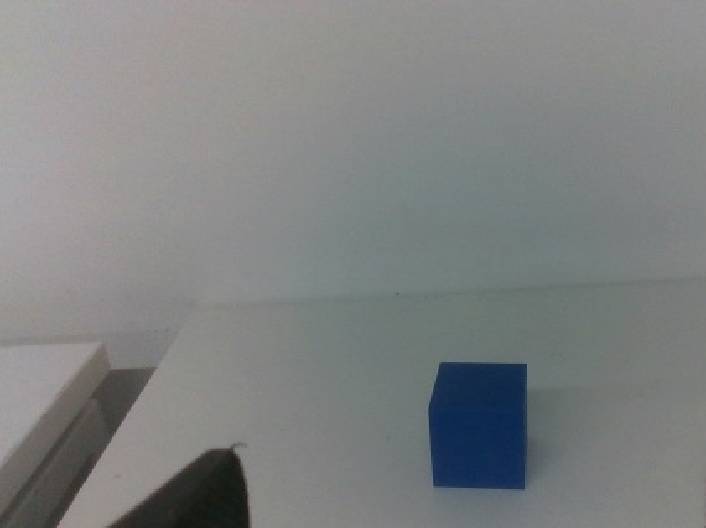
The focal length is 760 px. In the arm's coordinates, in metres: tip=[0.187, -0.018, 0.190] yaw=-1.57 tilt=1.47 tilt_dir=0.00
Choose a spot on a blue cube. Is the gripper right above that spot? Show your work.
Blue cube: at (478, 426)
Spot straight below the gripper: below the image
Gap right in the image ≈ 0.010 m
Gap up in the image ≈ 0.233 m
Image right, in the arm's axes = (cos(yaw), sin(yaw)) = (cos(-1.57), sin(-1.57)) = (0.001, -1.000)
Image up, in the arm's axes = (-sin(yaw), cos(yaw)) = (1.000, 0.001)
Move = gap right × image right + gap up × image up = 0.010 × (0.001, -1.000) + 0.233 × (1.000, 0.001) = (0.233, -0.010) m
New position = tip + move = (0.187, -0.018) + (0.233, -0.010) = (0.420, -0.028) m
Length of the move = √(0.233² + (-0.010)²) = 0.233 m
Lined up (within 0.02 m)? 0.233 ≥ 0.02, so no
